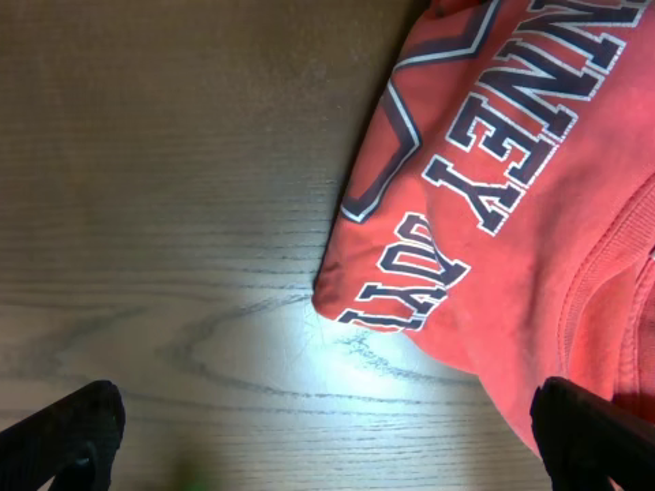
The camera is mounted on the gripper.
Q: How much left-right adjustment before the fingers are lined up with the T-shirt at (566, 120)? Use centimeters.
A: Right 9.7 centimeters.
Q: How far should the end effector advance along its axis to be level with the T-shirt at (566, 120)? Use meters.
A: 0.113 meters.
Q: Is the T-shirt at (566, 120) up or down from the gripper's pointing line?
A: Up.
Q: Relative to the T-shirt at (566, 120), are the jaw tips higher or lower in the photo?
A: Lower.
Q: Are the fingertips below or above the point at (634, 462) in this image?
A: Above.
